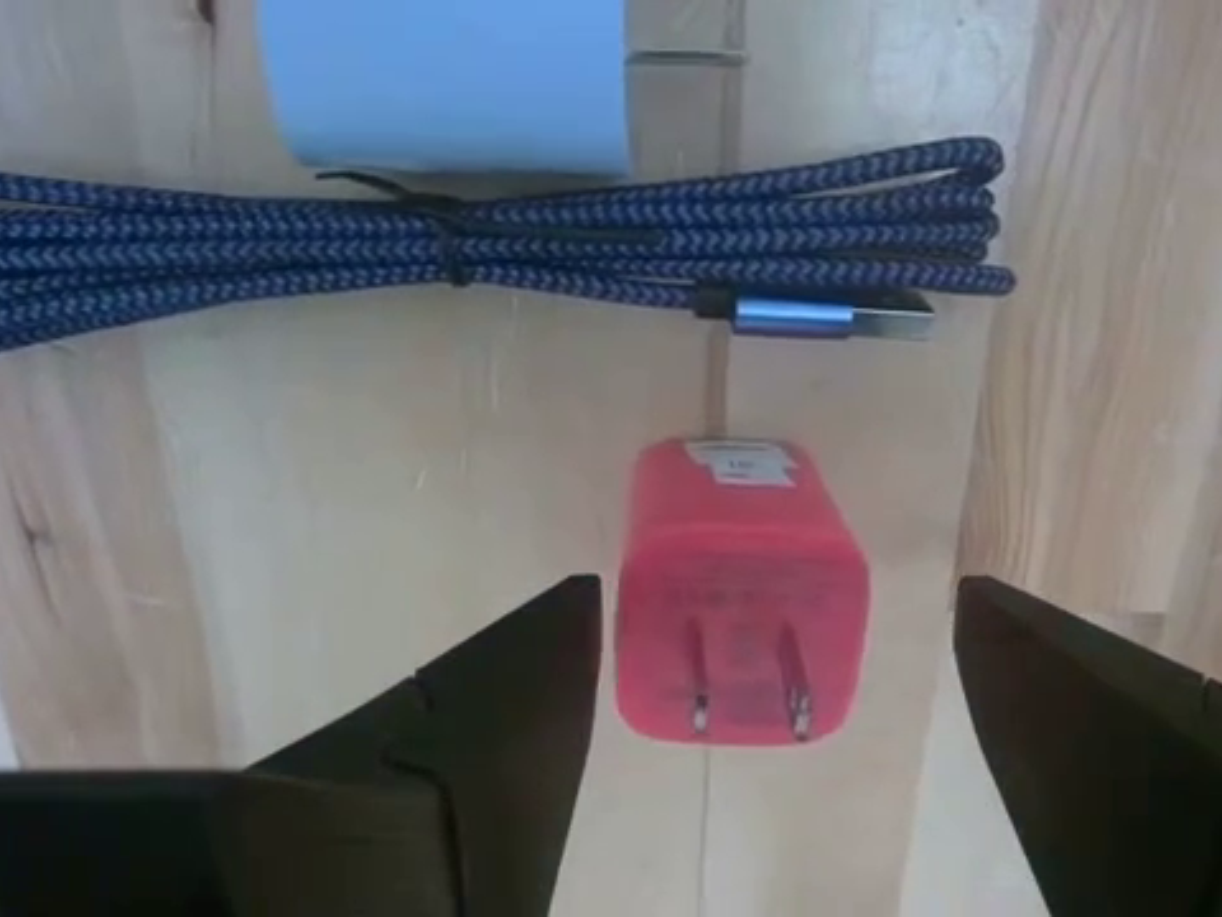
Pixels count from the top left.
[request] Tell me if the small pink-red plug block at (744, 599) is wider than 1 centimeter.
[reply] Yes.
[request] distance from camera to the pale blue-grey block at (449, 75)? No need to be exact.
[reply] Its depth is about 10 centimeters.
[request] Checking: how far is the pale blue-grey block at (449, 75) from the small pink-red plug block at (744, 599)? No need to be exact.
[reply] I get 7 centimeters.
